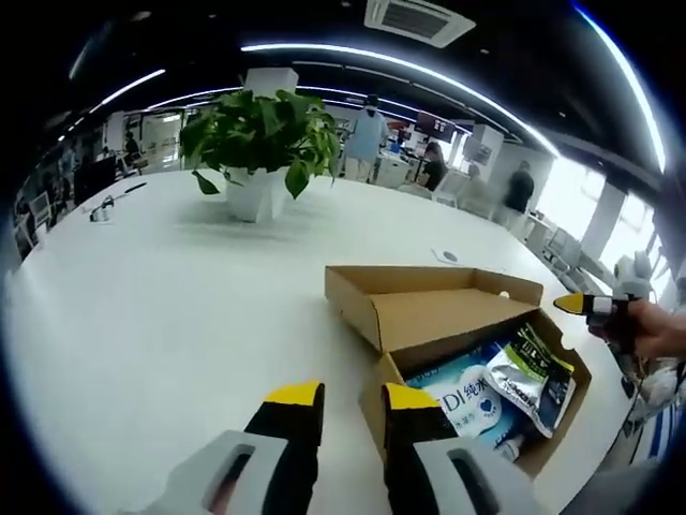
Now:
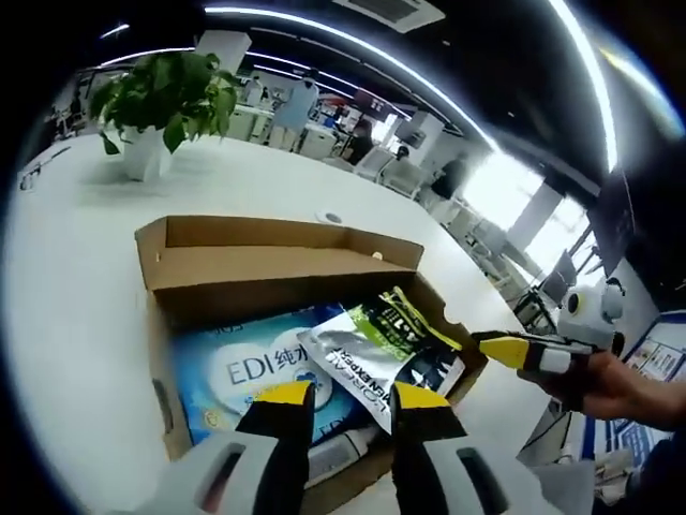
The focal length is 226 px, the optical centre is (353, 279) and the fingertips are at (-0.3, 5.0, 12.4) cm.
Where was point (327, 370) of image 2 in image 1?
[504, 395]
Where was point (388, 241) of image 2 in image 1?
[512, 281]
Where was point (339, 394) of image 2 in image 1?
[505, 413]
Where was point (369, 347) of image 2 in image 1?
[521, 374]
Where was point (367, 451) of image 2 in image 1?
[519, 454]
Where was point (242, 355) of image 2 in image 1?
[442, 393]
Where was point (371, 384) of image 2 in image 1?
[528, 402]
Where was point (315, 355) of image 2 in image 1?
[494, 385]
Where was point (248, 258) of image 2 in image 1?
[419, 308]
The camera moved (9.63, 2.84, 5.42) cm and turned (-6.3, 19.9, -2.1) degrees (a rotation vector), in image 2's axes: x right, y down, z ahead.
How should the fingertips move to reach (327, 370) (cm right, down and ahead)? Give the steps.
Same point in image 1: (504, 395)
Lens distortion: too large to triangulate
Estimated depth ≈ 15.9 cm
Right of the camera ≈ -1.9 cm
Down from the camera ≈ 6.8 cm
Offset = (right, down, depth) − fingertips = (-1.9, 6.8, 15.9) − (-0.3, 5.0, 12.4) = (-1.6, 1.8, 3.5) cm
Between the fingers? no
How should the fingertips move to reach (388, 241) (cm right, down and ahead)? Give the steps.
Same point in image 1: (512, 281)
Lens distortion: too large to triangulate
Estimated depth ≈ 33.7 cm
Right of the camera = (x − centre x) × depth ÷ focal length = (388 − 353) × 33.7 ÷ 226 = 5.2 cm
Down from the camera = (y − centre y) × depth ÷ focal length = (241 − 279) × 33.7 ÷ 226 = -5.7 cm
Offset = (right, down, depth) − fingertips = (5.2, -5.7, 33.7) − (-0.3, 5.0, 12.4) = (5.5, -10.7, 21.3) cm
Between the fingers? no
